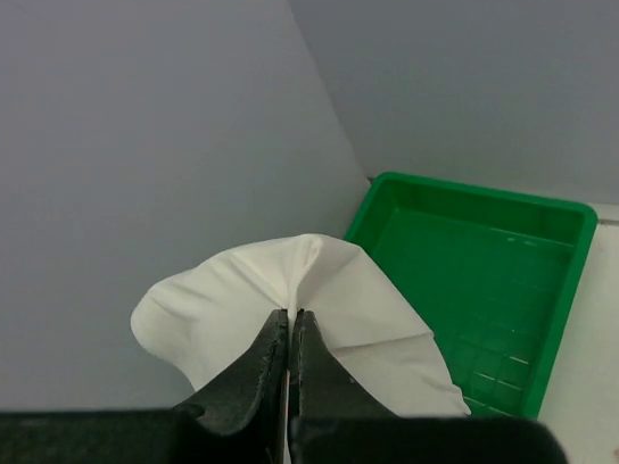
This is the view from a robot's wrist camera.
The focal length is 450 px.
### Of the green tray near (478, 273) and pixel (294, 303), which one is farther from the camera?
green tray near (478, 273)

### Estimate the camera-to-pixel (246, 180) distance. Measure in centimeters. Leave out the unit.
44.0

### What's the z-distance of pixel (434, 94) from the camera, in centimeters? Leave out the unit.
47.0

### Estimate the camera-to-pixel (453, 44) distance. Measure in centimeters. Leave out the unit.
41.0

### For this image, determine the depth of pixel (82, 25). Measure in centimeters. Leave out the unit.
28.9

